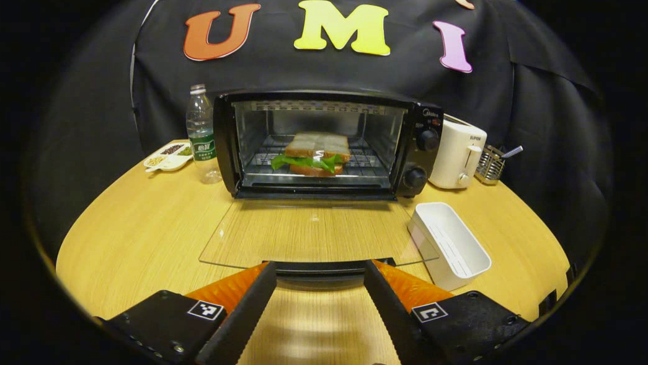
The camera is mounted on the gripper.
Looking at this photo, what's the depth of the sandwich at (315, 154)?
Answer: Depth: 30.3 centimetres.
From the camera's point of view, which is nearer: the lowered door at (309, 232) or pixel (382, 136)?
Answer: The closer one is the lowered door at (309, 232).
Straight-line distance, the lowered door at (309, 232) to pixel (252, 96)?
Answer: approx 22.1 centimetres
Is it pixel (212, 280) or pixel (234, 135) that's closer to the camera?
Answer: Pixel (212, 280) is closest.
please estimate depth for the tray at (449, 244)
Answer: It's 24.0 centimetres away.
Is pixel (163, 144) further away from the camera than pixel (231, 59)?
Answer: yep
